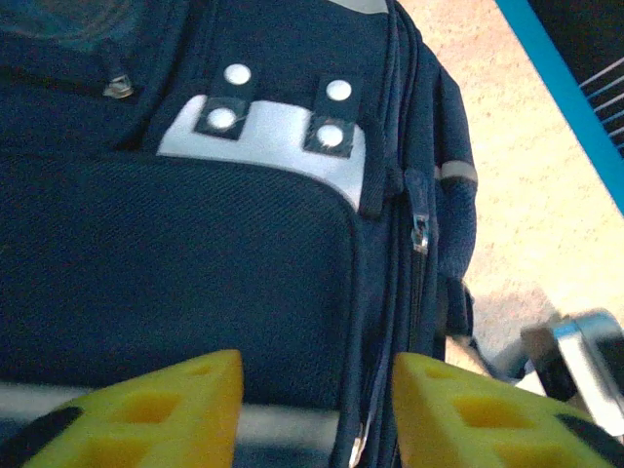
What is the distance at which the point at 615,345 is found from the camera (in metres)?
0.132

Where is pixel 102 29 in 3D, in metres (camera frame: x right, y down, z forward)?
(-0.118, -0.115, 0.212)

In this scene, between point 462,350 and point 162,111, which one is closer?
point 162,111

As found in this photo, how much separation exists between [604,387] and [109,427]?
15.4cm

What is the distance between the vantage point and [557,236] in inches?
15.57

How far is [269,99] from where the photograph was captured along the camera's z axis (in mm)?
229

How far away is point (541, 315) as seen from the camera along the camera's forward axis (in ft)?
1.187

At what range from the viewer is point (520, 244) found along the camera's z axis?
0.376 meters

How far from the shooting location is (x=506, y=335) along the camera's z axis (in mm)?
342

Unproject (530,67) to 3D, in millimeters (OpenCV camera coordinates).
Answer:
(265, -201, 455)

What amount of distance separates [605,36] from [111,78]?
21.58 inches

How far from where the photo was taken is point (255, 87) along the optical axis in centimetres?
23.1

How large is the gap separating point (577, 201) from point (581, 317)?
352 mm

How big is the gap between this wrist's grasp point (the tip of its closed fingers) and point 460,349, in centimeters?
27.1

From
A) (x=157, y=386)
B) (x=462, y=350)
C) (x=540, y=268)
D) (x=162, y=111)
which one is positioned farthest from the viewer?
(x=540, y=268)

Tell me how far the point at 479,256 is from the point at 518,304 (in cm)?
5.9

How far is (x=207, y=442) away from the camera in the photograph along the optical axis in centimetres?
7.4

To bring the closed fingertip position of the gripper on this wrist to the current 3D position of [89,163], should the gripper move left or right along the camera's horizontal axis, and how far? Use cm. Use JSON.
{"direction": "left", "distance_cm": 10.5}

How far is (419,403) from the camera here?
3.03 inches

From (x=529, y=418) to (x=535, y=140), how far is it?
0.440 m

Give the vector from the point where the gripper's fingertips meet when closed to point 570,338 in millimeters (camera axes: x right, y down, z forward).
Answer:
(93, 4, 44)

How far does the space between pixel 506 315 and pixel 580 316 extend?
0.751 ft

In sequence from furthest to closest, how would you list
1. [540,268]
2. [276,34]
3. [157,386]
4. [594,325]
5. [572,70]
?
1. [572,70]
2. [540,268]
3. [276,34]
4. [594,325]
5. [157,386]

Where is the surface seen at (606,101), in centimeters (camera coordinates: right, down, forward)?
(37.4, -16.7, 47.6)

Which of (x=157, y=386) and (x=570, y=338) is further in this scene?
(x=570, y=338)

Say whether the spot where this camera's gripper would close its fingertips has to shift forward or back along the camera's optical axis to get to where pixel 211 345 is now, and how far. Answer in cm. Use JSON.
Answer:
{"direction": "forward", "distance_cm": 6.4}

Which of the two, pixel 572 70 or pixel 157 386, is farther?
pixel 572 70
